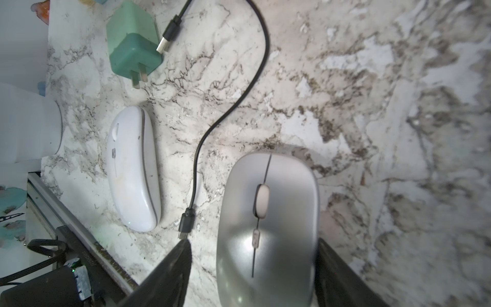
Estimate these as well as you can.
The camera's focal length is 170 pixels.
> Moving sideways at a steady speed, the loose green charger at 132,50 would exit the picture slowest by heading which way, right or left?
right
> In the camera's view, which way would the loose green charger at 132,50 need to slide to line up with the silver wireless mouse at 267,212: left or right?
right
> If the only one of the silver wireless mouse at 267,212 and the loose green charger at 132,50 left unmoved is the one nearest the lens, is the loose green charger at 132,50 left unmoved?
no
